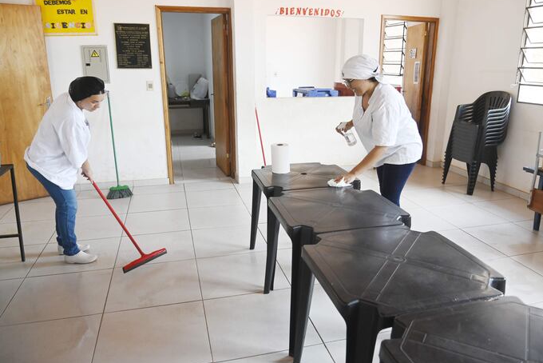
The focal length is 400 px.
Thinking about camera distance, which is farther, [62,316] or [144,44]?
[144,44]

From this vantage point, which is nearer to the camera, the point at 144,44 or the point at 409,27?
the point at 144,44

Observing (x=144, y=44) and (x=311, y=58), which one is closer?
(x=144, y=44)

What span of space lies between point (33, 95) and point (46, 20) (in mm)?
832

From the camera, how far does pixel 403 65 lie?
6.38m

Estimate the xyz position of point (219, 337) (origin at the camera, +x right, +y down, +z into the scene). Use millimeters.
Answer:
(-288, 858, 2242)

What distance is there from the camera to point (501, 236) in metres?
3.55

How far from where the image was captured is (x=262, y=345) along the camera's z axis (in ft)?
7.12

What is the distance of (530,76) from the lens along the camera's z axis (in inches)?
174

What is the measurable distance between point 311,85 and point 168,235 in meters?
4.92

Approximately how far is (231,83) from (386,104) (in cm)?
309

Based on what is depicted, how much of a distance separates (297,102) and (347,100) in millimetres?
730

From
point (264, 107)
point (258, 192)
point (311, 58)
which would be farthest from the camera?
point (311, 58)

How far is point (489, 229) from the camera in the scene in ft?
12.1

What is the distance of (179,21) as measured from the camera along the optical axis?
27.6 feet

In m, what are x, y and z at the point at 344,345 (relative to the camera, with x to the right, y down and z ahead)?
(0.39, 0.87, 2.15)

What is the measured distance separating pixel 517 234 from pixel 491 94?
6.54 ft

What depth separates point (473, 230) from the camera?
3676 mm

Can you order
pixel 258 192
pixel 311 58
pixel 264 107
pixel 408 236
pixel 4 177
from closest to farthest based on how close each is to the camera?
pixel 408 236
pixel 258 192
pixel 4 177
pixel 264 107
pixel 311 58

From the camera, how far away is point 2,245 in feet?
11.2

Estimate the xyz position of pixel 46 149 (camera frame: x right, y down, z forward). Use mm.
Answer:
(-1513, -218, 2759)

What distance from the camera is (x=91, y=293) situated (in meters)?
2.71

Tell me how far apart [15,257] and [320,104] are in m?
3.90
